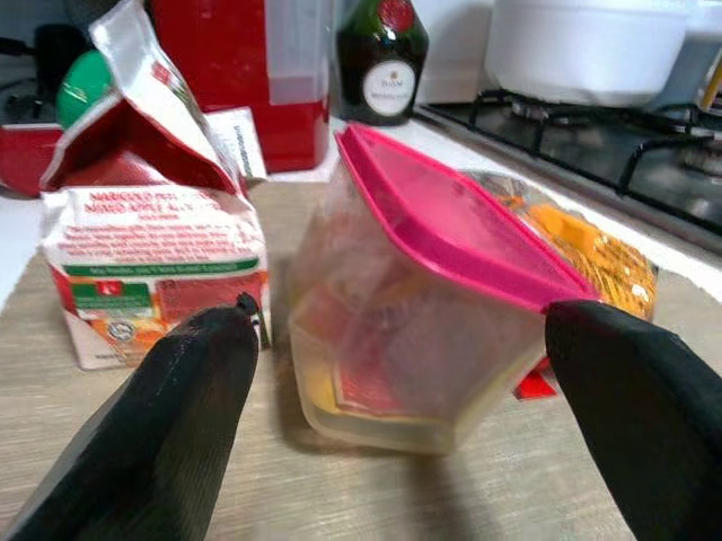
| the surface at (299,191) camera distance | 0.302m. |
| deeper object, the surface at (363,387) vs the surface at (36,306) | The surface at (36,306). |
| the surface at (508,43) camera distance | 0.451m. |
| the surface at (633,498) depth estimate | 0.073m. |
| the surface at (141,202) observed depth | 0.133m. |
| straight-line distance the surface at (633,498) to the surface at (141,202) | 0.137m. |
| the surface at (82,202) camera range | 0.127m. |
